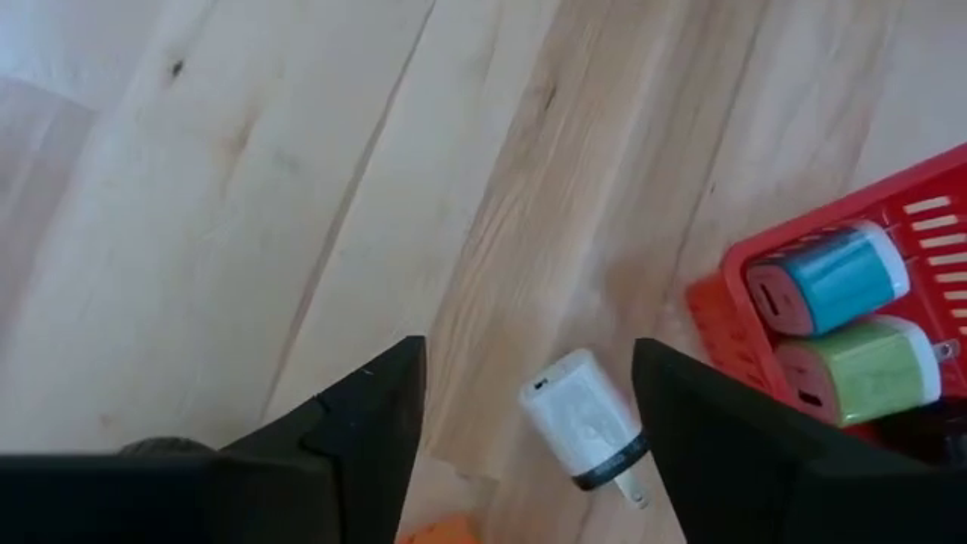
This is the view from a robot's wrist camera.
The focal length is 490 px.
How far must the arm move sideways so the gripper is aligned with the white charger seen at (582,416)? Right by 0.8 in.
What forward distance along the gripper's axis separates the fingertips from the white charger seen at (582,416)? Around 1.2 in.
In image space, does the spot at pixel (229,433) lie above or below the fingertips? Below.
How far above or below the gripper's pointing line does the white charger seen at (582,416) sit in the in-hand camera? Down by 1.5 in.
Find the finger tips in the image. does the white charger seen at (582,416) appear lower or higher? Lower.
